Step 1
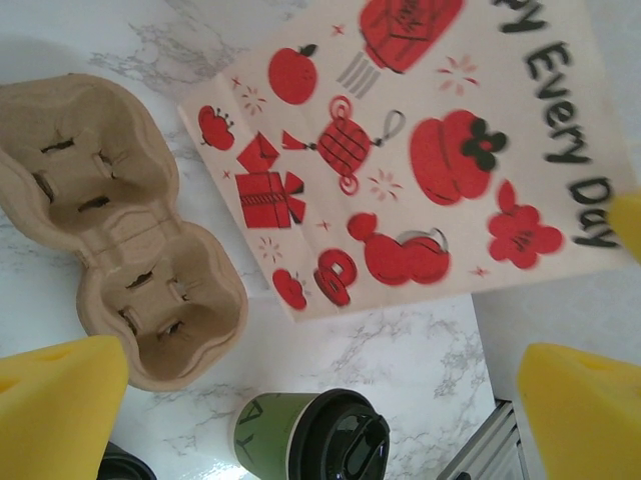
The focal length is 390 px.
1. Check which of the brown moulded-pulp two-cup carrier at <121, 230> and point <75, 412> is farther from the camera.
The brown moulded-pulp two-cup carrier at <121, 230>
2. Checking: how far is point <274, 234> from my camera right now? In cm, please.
~32.5 cm
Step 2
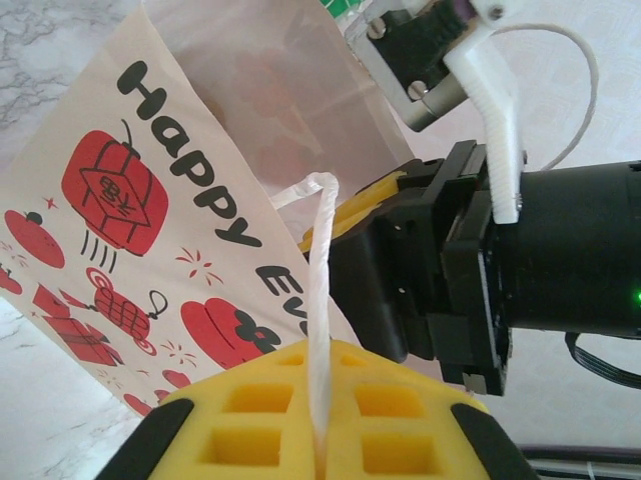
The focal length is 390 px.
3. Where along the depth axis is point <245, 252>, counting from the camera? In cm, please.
~14.6 cm
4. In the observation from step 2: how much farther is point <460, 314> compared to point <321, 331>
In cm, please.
~2.9 cm
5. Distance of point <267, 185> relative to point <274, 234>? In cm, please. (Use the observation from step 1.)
~4.2 cm
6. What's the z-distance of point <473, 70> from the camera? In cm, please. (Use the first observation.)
~20.9 cm
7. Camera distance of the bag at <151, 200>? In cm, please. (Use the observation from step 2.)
~14.7 cm
